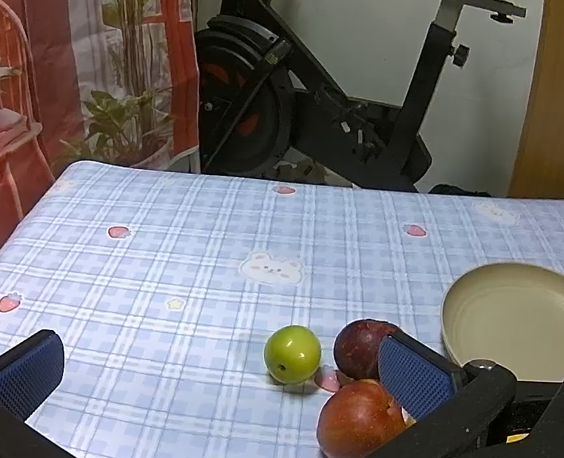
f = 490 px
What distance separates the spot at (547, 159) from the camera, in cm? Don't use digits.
seventy-two centimetres
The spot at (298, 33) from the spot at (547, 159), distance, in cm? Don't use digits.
ninety-three centimetres
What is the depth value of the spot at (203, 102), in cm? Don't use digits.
one hundred forty centimetres
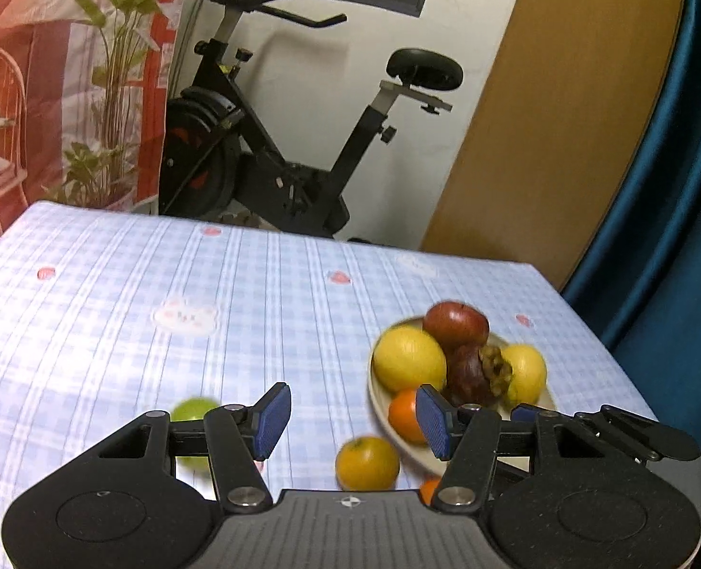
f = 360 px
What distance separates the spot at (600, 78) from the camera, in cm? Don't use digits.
forty-four centimetres
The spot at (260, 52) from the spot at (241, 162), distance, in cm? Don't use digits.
forty-five centimetres
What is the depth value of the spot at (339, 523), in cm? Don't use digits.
five centimetres
